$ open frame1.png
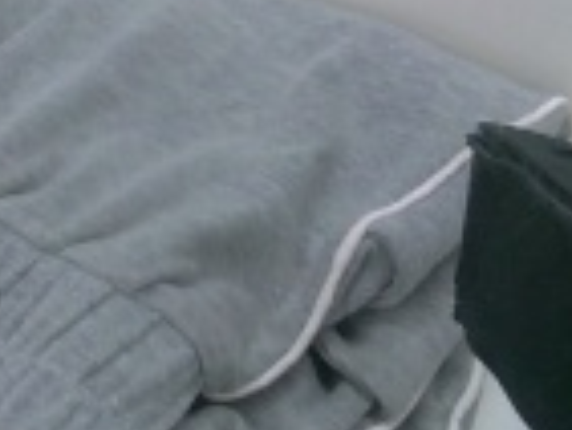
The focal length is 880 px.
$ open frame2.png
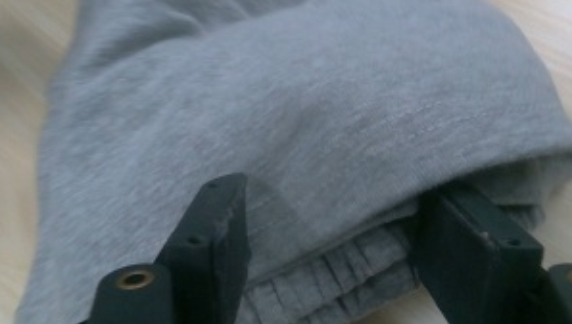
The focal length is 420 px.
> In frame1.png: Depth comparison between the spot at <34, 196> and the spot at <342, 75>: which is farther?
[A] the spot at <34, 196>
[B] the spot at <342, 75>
B
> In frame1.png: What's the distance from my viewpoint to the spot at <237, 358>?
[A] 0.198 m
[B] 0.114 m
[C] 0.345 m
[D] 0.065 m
A
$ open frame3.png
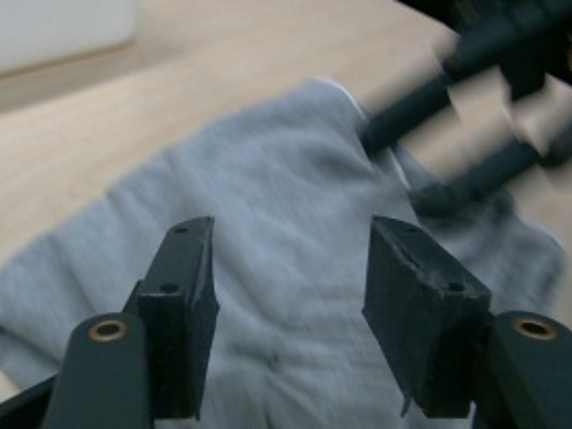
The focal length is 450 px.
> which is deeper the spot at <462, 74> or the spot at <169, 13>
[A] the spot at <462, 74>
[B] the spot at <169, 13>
B
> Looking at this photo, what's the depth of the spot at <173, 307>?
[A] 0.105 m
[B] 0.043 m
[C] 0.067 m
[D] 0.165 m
C
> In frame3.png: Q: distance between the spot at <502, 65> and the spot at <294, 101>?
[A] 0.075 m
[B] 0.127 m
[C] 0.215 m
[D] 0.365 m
B
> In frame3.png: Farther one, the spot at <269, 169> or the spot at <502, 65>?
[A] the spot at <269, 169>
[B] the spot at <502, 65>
A
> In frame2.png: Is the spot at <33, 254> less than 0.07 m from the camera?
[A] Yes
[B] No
B
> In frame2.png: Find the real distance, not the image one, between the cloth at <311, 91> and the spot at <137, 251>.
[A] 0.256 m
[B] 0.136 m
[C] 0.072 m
C
